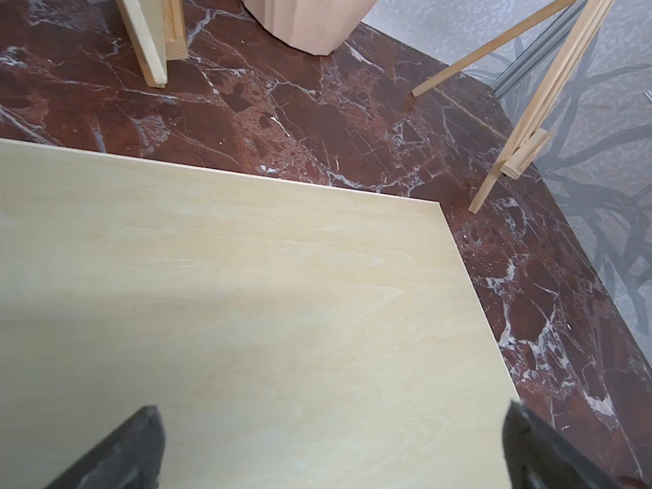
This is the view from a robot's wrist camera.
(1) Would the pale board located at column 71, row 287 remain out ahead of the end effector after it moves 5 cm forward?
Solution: Yes
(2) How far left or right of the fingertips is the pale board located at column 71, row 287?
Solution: Roughly 14.8 cm to the left.
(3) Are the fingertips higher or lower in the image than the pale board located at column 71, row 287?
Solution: In the image, the fingertips appear lower than the pale board located at column 71, row 287.
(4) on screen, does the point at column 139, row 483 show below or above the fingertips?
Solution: In the photo, the point at column 139, row 483 is below the fingertips.
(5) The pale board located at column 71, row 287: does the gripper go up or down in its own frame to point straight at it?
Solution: Move down.
